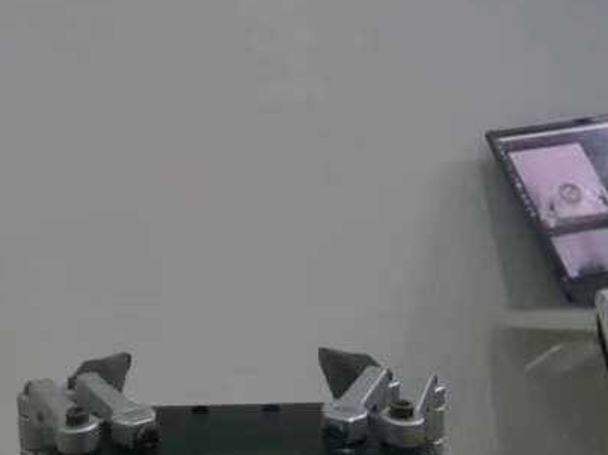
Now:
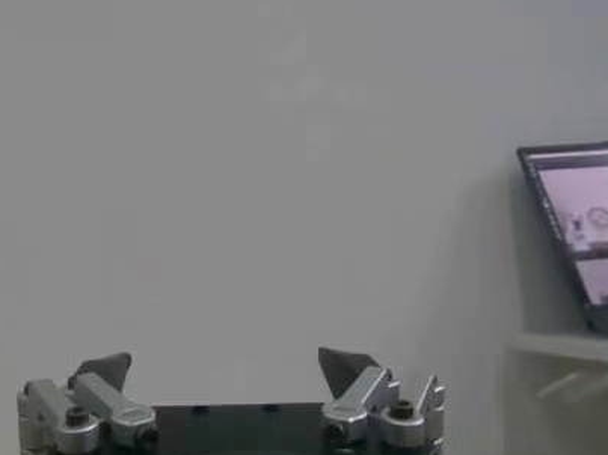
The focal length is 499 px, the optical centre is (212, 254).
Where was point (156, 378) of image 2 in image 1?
[158, 379]
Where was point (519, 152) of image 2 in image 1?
[488, 136]
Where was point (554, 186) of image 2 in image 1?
[524, 166]
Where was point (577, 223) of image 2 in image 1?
[549, 200]
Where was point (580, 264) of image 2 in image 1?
[555, 240]
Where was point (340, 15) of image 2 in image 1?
[306, 15]
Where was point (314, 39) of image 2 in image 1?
[283, 40]
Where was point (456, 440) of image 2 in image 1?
[450, 420]
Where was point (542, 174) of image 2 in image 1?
[512, 155]
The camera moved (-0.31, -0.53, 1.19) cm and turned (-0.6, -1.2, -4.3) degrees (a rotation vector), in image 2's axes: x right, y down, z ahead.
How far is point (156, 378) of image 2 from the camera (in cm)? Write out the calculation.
In image 1: (158, 379)
Lens distortion: small
Without the rotation = (158, 379) rotated by (0.6, 1.2, 4.3) degrees = (160, 369)
Disparity in y = 369 - 378 = -9 px, too small to triangulate
Estimated depth ≈ 64.1 cm
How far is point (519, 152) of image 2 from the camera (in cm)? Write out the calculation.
In image 1: (488, 136)
Lens distortion: small
Without the rotation = (488, 136) rotated by (0.6, 1.2, 4.3) degrees = (511, 151)
Disparity in x = 511 - 519 = -8 px, too small to triangulate
Estimated depth ≈ 68.9 cm
